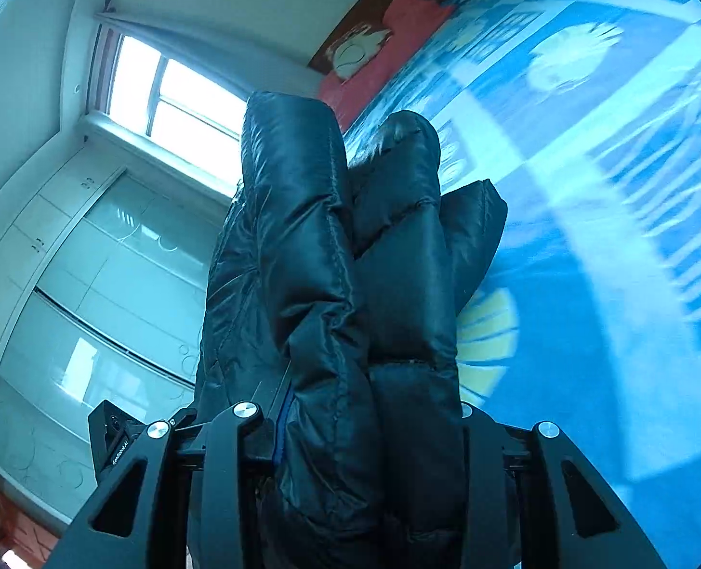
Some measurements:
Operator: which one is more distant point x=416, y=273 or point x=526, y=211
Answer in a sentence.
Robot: Point x=526, y=211 is the more distant one.
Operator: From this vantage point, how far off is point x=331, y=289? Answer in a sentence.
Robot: It's 90 millimetres away.
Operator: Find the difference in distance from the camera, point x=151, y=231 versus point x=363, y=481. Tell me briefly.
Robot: Around 1986 millimetres deeper.
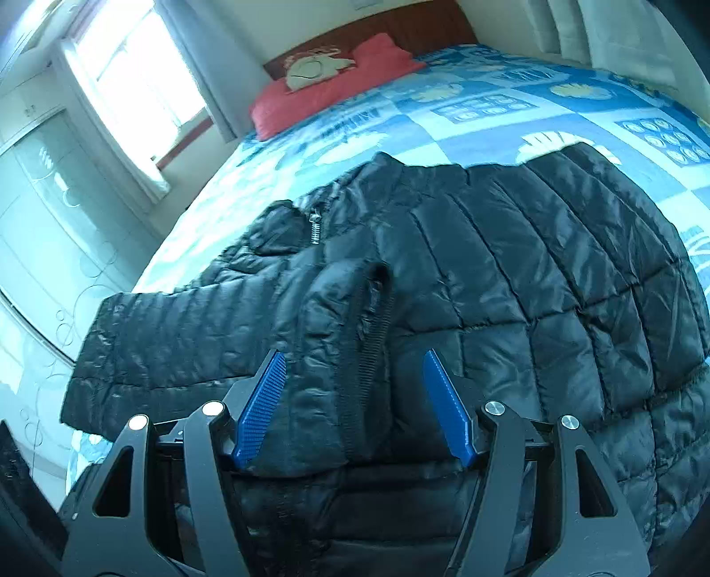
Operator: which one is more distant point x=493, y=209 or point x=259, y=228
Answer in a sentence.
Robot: Point x=259, y=228 is the more distant one.
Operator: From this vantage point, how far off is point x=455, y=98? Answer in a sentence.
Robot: It's 443 millimetres away.
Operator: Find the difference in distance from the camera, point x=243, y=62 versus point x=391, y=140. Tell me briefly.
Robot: Around 660 millimetres deeper.
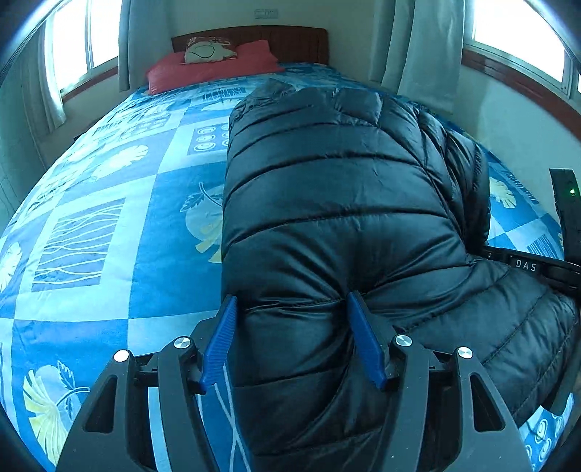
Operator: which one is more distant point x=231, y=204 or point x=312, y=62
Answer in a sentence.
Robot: Point x=312, y=62 is the more distant one.
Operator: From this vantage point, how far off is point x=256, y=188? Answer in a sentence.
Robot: It's 149 millimetres away.
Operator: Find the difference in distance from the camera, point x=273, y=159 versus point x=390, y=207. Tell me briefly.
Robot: Around 21 millimetres deeper.
